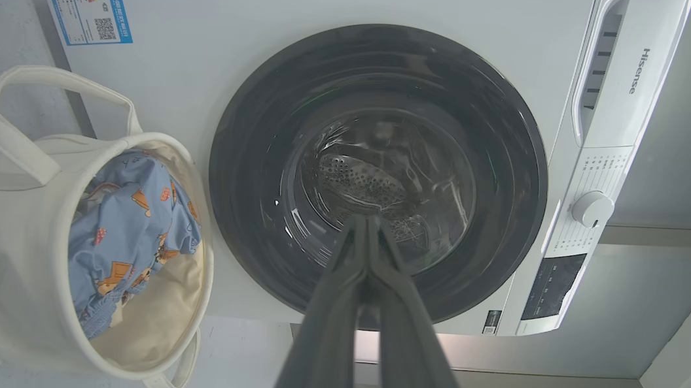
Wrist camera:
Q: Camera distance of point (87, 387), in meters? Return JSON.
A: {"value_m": 0.575}
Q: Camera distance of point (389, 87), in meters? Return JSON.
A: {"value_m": 0.417}
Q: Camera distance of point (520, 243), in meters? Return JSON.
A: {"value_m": 0.469}
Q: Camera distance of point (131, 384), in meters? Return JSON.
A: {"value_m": 0.683}
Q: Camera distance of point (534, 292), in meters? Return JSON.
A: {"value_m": 0.563}
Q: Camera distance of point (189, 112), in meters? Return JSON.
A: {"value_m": 0.483}
